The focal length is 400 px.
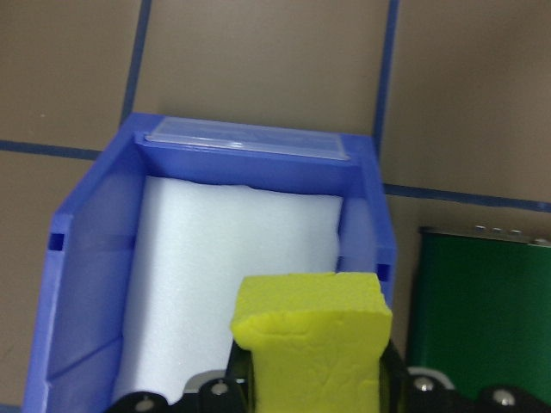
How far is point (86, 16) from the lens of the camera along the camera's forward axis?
0.388 metres

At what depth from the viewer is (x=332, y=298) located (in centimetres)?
13.9

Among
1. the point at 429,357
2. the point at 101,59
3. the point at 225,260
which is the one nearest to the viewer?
the point at 429,357

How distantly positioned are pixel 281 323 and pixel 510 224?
329 mm

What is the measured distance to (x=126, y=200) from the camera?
0.318 m

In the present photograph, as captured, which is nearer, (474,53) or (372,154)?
(372,154)

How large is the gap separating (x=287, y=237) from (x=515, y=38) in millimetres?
301

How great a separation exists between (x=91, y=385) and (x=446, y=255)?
28.2 centimetres

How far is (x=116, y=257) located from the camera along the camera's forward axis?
311mm

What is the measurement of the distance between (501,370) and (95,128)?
1.318 ft

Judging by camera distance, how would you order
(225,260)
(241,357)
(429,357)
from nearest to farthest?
(241,357) < (429,357) < (225,260)

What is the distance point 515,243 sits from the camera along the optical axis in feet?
1.004

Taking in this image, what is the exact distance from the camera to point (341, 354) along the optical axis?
13.3cm

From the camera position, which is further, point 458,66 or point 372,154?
point 458,66

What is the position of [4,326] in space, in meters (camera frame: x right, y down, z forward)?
(-0.252, 0.110, 0.364)

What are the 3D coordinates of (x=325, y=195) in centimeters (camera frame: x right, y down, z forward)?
(4.1, -1.0, 35.3)

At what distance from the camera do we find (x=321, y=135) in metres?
0.347

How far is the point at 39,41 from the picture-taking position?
1.265 ft

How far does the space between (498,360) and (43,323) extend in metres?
0.314

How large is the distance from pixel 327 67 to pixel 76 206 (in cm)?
26.1

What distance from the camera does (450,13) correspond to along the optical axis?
1.290ft

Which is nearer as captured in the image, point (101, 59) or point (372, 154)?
point (372, 154)

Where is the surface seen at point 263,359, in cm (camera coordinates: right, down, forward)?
(-0.5, 5.1, 13.4)
